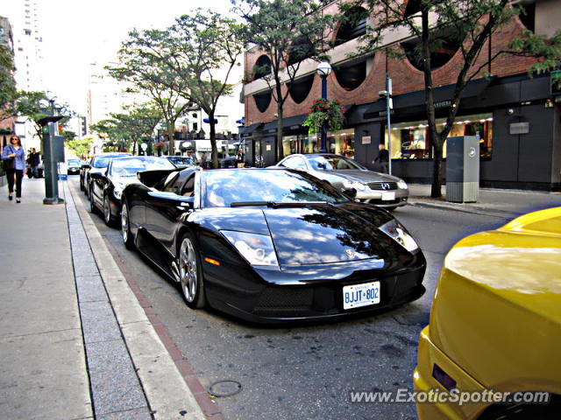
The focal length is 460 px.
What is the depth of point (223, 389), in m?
2.84
